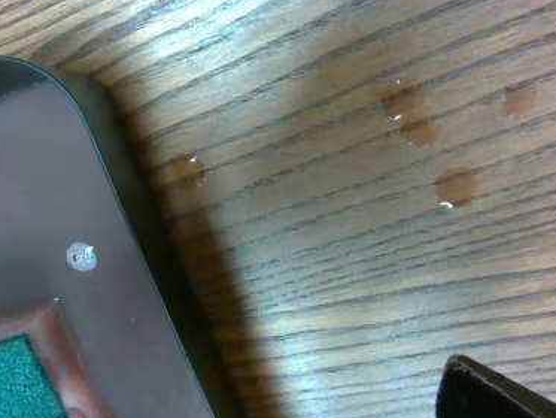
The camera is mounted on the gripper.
<question>Looking at this photo, what's the depth of the point at x=483, y=5?</question>
<answer>Roughly 149 millimetres.</answer>
<question>How far does the point at x=483, y=5 sit from the point at x=543, y=357?</question>
<answer>Roughly 124 millimetres.</answer>
<question>Say the depth of the point at x=507, y=212.</question>
<answer>Roughly 170 millimetres.</answer>
